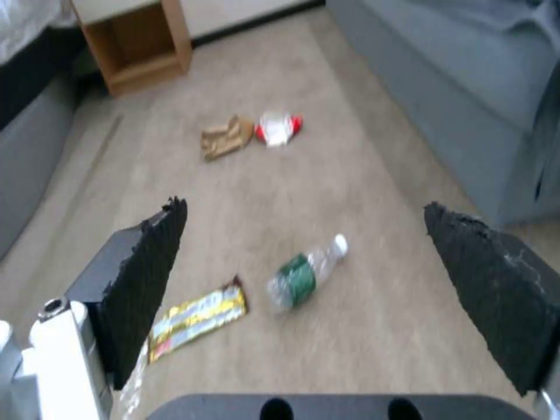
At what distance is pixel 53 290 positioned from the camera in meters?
0.71

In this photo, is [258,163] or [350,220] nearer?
[350,220]

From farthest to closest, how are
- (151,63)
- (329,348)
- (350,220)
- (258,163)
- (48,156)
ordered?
(151,63) > (48,156) > (258,163) > (350,220) > (329,348)

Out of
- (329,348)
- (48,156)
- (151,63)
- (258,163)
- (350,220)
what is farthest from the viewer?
(151,63)

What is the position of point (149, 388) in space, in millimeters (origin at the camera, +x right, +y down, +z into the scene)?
(-239, 241, 509)

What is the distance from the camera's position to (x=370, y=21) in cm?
94.2

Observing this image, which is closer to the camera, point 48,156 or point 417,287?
point 417,287

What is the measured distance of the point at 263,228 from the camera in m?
0.69

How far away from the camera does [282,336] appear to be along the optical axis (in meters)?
0.52

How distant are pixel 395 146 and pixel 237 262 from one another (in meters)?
0.48

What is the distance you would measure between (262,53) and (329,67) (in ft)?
1.37

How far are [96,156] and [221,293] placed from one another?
84.4 centimetres

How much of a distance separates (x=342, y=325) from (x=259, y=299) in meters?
0.17

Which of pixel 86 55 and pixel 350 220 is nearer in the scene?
pixel 350 220

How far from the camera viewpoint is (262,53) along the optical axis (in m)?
1.39

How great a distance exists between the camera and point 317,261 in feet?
1.80

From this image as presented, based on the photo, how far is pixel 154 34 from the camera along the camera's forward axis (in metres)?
1.59

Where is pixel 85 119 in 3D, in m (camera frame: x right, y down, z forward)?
(-0.950, -0.334, 1.363)

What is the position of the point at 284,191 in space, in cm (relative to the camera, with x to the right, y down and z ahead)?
(0.9, -4.0, 75.5)

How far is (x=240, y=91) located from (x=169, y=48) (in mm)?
636

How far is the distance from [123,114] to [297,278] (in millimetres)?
1181

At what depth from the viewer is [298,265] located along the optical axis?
0.52m

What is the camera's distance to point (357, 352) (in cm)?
47.5
